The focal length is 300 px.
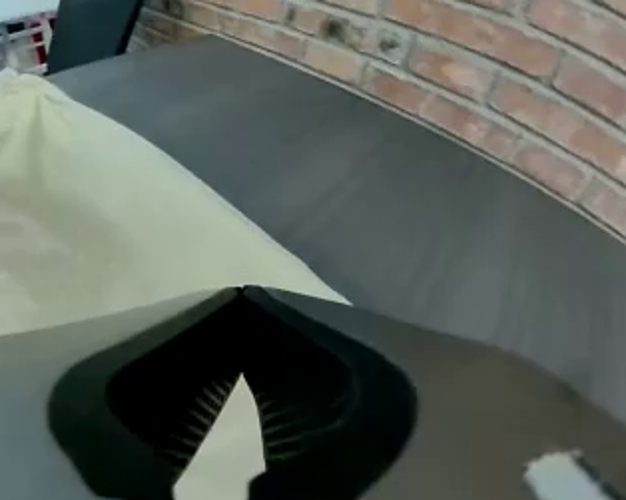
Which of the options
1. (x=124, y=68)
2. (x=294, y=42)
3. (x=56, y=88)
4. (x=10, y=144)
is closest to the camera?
(x=10, y=144)

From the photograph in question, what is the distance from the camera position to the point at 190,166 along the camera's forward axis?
27.3 centimetres

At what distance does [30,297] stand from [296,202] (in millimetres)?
228

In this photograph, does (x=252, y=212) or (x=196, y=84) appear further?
(x=196, y=84)

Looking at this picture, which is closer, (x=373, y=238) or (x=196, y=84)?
(x=373, y=238)

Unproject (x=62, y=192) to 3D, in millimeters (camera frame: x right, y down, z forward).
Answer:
(-217, -35, 206)

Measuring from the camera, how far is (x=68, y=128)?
24.1 centimetres

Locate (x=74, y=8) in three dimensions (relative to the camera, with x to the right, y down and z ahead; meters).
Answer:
(-0.617, -0.589, 0.445)

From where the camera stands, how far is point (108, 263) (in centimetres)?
19.3

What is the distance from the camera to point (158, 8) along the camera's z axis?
53.8 cm

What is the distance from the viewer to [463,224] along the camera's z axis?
30.9 cm

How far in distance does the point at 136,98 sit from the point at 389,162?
340 mm

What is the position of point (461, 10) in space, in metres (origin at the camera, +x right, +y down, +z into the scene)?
(0.205, -0.273, 0.287)

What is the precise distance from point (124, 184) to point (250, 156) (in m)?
0.132

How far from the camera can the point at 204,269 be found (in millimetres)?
214

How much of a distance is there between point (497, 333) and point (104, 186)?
35.3cm

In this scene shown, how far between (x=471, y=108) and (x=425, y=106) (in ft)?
0.212

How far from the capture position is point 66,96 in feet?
0.916

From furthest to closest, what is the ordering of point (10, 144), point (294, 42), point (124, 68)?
point (294, 42) > point (124, 68) > point (10, 144)

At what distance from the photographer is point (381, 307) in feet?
0.781

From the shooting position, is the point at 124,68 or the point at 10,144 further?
the point at 124,68

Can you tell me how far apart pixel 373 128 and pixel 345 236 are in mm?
193

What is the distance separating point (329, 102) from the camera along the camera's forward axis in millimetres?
404
